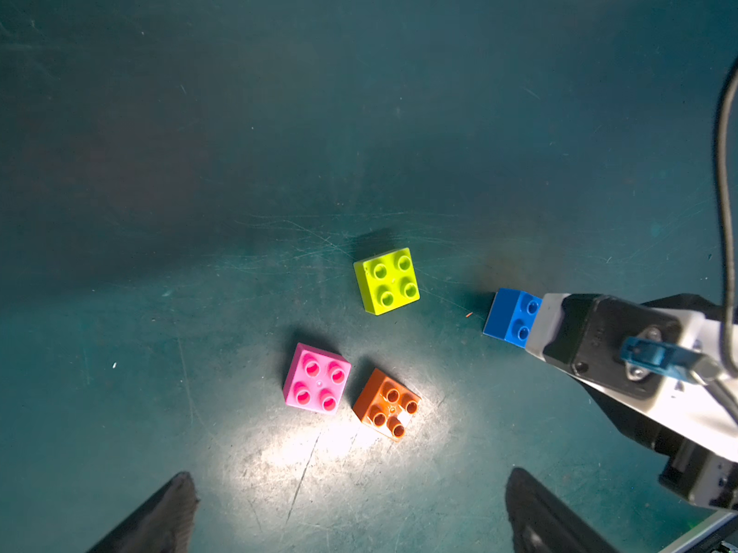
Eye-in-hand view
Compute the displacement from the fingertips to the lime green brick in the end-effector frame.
Right: 0.8 in, up: 0.2 in, forward: 4.1 in.
